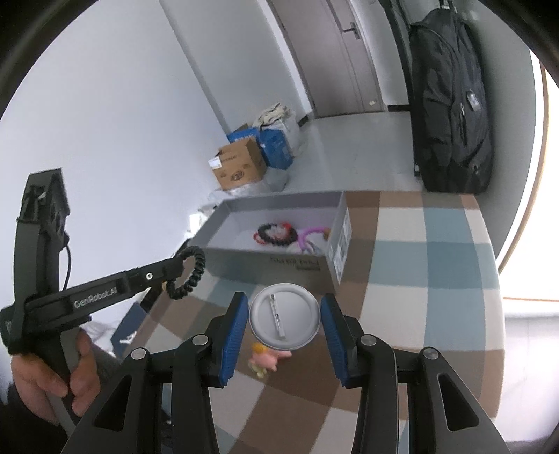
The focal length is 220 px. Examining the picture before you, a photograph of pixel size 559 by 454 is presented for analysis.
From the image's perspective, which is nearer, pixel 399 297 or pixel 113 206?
pixel 399 297

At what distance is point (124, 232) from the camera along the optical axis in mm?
800

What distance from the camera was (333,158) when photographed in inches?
52.68

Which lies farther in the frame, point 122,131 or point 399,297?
point 122,131

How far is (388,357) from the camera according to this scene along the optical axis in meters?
0.063

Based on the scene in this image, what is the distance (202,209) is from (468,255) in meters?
1.191

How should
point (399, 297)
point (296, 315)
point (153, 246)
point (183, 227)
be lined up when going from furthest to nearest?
1. point (183, 227)
2. point (153, 246)
3. point (399, 297)
4. point (296, 315)

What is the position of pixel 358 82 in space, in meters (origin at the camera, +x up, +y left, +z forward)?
(1.668, -0.768, 1.699)

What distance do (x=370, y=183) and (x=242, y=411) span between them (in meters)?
1.091

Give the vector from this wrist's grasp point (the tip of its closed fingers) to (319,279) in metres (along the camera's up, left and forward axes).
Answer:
(0.003, -0.030, 0.066)

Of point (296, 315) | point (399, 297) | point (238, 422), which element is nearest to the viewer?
point (296, 315)

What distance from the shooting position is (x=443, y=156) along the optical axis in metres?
0.323

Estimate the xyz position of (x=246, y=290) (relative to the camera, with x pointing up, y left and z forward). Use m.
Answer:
(-0.057, 0.047, 0.252)

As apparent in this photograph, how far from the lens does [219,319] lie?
3.57 inches

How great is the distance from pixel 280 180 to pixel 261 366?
114.0cm

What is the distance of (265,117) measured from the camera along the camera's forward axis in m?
1.269

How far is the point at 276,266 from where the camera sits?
205mm

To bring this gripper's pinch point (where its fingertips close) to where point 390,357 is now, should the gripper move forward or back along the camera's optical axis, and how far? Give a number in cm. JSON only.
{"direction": "back", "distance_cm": 6.7}

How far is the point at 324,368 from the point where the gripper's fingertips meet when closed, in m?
0.081

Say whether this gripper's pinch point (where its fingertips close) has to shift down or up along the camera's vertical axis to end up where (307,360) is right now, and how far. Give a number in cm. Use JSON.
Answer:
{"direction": "down", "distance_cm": 6.7}

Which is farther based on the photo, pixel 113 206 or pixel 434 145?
pixel 113 206

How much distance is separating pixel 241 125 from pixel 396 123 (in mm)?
1322

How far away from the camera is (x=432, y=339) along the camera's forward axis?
0.447 ft

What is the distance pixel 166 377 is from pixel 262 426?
0.127m

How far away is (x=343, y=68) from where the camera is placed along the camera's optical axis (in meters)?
1.637

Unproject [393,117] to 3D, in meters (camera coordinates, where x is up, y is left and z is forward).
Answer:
(1.226, -1.056, 1.652)

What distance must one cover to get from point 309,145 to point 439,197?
1587 mm
